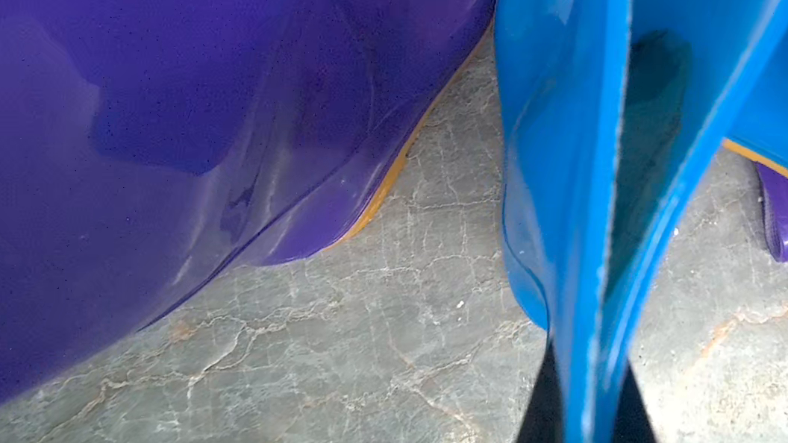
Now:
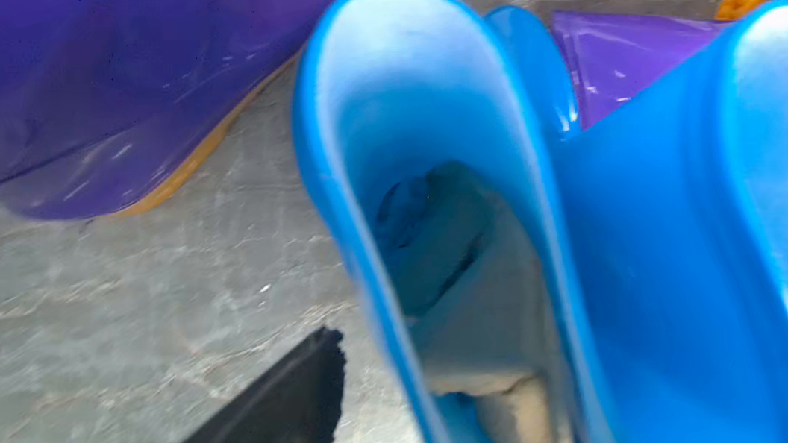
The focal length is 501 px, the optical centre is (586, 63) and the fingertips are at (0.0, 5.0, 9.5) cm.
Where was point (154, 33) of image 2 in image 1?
[333, 76]
